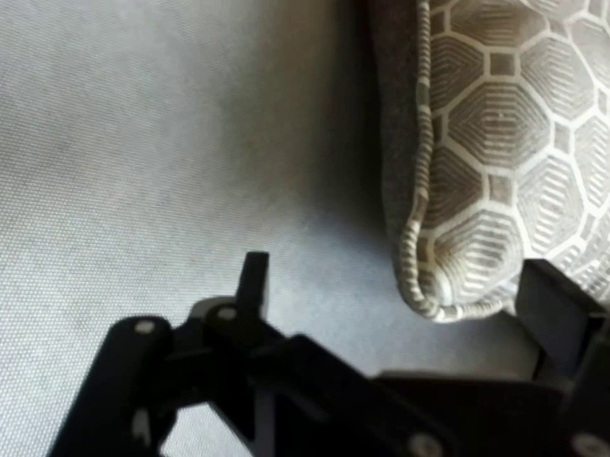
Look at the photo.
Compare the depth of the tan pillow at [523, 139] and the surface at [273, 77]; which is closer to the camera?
the tan pillow at [523, 139]
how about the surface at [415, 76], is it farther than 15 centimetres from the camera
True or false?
true
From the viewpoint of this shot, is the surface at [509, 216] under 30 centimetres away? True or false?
true
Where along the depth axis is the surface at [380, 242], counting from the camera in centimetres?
32.7 centimetres
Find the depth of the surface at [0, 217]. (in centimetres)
17.4 centimetres
